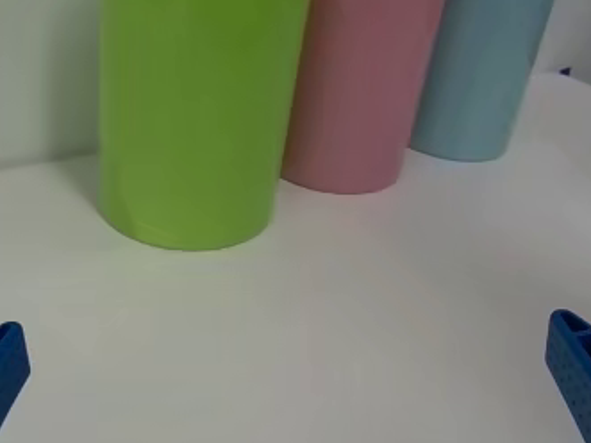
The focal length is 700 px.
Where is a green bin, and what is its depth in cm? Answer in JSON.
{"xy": [199, 58], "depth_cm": 45.3}
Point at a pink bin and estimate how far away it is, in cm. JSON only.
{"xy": [375, 15], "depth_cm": 55.9}
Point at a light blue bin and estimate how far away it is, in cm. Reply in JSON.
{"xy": [497, 11], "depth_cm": 66.5}
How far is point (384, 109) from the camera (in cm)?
60.6
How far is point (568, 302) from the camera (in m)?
0.533
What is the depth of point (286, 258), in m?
0.535
